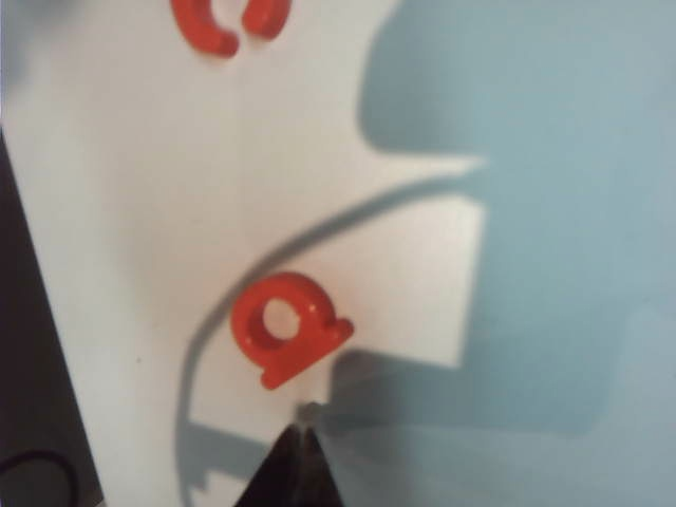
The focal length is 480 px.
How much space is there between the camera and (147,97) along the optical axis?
107mm

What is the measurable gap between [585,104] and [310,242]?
0.178 ft

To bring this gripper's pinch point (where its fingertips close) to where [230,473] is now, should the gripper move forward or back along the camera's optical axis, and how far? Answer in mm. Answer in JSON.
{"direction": "forward", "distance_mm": 26}

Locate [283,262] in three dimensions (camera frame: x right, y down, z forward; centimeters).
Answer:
(-1.3, 0.2, 10.2)

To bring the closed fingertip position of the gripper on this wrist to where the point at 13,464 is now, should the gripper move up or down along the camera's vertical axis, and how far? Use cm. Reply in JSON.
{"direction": "down", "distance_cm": 7.3}

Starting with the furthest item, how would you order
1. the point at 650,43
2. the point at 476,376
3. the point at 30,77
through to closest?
the point at 30,77 > the point at 476,376 > the point at 650,43

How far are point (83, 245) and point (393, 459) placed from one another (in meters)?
0.094

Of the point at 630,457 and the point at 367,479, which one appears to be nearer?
the point at 630,457

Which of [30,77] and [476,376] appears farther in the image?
[30,77]

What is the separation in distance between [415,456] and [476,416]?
0.055ft

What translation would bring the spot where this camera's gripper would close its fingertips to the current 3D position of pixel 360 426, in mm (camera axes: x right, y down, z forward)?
(12, 0, 7)

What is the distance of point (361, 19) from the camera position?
85 mm

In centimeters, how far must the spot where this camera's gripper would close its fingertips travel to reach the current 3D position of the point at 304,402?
1.2

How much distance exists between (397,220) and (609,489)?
60mm

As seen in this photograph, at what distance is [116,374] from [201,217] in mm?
56

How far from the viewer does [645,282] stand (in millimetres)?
75

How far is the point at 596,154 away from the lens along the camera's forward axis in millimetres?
75

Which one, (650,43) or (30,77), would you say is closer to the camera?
(650,43)

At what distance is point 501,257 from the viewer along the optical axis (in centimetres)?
8.4

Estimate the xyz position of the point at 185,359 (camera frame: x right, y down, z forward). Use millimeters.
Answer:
(-39, 27, 120)

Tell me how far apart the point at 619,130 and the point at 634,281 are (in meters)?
0.024

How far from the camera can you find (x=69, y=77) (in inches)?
4.57

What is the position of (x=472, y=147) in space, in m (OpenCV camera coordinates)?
(0.022, -0.018, 0.082)

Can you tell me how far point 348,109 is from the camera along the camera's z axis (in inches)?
3.51

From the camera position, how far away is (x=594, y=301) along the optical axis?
7.9 centimetres

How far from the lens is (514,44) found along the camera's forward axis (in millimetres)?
76

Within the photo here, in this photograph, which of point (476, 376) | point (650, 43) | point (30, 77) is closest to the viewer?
point (650, 43)
